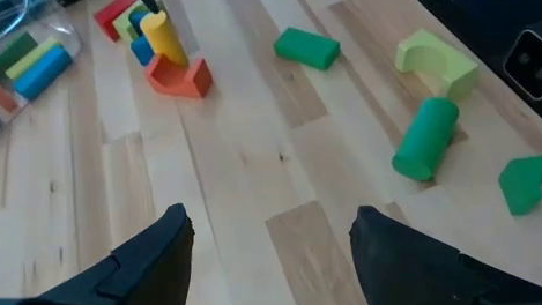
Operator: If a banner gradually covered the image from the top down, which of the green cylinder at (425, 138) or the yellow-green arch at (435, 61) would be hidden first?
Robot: The yellow-green arch
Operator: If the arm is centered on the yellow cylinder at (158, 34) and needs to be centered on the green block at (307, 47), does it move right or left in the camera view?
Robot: Right
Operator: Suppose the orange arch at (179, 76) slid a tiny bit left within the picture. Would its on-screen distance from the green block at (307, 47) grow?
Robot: Yes
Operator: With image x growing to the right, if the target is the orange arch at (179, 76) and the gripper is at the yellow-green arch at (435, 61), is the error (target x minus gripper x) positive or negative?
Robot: Negative
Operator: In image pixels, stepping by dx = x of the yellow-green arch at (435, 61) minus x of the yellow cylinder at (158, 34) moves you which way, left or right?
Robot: Right
